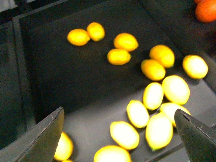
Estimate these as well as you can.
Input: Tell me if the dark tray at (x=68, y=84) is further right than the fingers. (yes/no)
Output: No
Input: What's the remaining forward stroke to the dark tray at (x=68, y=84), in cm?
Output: 33.6cm more.
